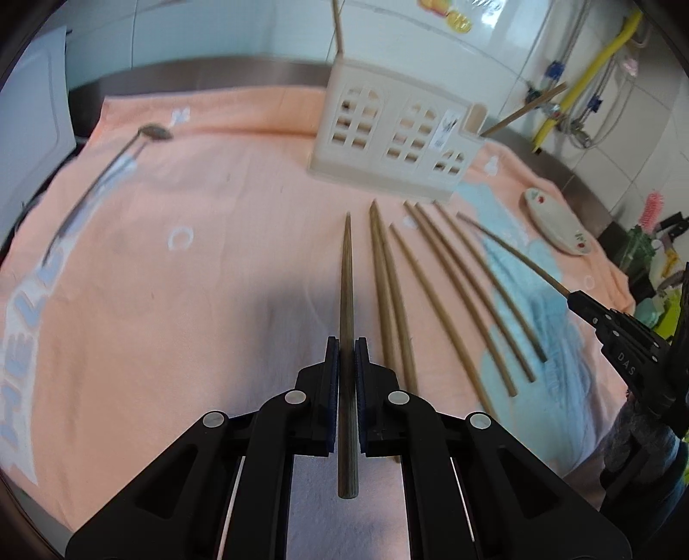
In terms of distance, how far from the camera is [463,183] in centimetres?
39.8

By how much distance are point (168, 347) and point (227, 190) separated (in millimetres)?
167

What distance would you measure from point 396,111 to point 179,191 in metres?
0.234

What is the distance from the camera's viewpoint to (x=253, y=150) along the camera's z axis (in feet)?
0.967

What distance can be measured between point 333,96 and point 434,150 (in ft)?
0.410

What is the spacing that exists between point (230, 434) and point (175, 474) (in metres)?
0.022

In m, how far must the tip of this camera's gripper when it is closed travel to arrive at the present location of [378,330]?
0.068

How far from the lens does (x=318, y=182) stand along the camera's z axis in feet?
0.929

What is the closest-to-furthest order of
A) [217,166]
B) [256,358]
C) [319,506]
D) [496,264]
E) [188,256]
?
1. [319,506]
2. [256,358]
3. [188,256]
4. [217,166]
5. [496,264]

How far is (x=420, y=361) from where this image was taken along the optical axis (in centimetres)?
18.6

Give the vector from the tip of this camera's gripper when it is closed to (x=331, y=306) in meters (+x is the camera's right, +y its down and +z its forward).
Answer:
(-0.012, -0.014, 0.066)

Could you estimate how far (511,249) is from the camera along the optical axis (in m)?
0.315

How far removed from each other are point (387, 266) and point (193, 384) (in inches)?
7.11

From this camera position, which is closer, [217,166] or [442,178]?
[217,166]

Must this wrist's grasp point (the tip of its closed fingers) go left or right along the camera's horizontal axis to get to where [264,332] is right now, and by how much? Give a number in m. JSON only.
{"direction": "left", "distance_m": 0.055}

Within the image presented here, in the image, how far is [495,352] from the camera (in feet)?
0.675

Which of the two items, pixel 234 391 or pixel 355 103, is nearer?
pixel 234 391

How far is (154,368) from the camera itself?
130 mm

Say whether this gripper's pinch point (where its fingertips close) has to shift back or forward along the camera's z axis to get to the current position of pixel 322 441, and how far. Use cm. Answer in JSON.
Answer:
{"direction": "back", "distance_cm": 6.8}

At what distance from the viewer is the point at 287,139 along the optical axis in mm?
330

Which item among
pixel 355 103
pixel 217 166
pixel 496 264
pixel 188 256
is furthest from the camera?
pixel 496 264

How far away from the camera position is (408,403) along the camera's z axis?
7.2 cm

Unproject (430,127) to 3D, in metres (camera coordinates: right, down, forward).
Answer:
(0.088, -0.158, 0.238)

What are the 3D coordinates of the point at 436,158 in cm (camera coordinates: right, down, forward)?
(10.2, -13.7, 27.1)

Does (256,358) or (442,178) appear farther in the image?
(442,178)

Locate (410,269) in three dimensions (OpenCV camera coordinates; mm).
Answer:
(58, -9, 240)

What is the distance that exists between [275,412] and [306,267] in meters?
0.150
